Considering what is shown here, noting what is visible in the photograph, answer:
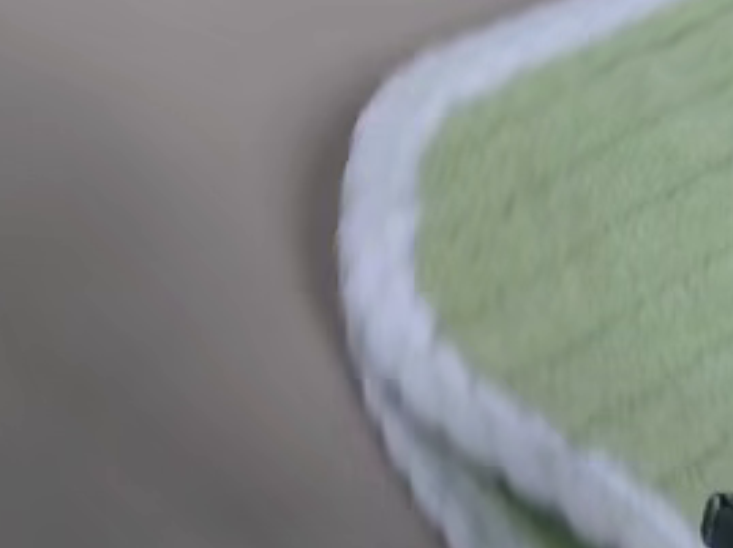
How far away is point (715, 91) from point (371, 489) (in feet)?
0.344

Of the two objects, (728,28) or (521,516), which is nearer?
(521,516)

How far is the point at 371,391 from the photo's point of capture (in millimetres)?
158

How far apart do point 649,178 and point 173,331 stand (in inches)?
3.55

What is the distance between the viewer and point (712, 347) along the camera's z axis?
7.27 inches

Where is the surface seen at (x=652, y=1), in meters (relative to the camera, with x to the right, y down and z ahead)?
(0.051, -0.049, 0.211)

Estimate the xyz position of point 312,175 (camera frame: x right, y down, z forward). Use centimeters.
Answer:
(-0.9, -1.5, 17.2)

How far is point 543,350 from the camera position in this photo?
0.172 metres

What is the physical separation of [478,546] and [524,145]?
0.225 ft

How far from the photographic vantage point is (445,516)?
0.505ft

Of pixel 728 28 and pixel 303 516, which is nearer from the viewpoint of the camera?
pixel 303 516

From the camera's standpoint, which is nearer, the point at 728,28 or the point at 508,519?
the point at 508,519

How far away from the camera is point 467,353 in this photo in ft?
0.545

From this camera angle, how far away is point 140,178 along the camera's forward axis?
162 millimetres

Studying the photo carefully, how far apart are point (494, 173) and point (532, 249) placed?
0.55 inches

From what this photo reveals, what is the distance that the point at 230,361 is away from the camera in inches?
6.00

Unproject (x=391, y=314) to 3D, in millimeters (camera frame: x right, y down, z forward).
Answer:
(3, 6, 158)

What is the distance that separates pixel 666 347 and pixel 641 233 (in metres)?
0.020

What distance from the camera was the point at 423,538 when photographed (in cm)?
15.3

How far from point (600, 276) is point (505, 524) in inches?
1.86

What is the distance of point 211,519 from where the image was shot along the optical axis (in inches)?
5.55
